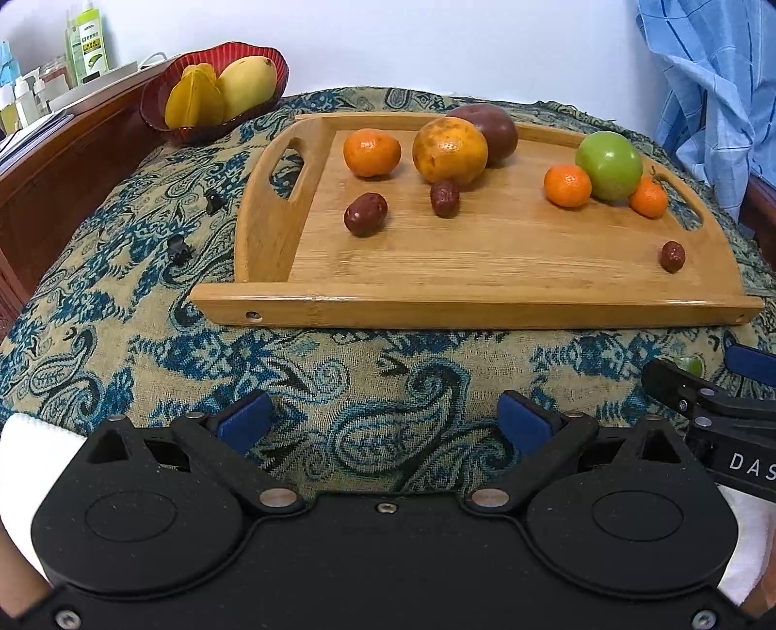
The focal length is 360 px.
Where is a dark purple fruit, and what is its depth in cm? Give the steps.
Location: (364, 215)
Opposite edges: (353, 201), (380, 228)
Apparent size = sqrt((380 - 353)^2 + (228 - 201)^2) = 38 px
Actual size ≈ 2.2 cm
Distance = focal length * actual size / apparent size = 360 * 2.2 / 38 = 20.8 cm
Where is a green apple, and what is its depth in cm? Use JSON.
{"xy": [610, 160], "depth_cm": 22.2}
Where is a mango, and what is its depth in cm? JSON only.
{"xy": [246, 84], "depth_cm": 35.8}
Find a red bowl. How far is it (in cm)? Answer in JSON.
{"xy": [157, 90], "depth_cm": 38.1}
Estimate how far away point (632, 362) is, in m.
0.17
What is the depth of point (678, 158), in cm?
47.9
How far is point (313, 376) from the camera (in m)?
0.16
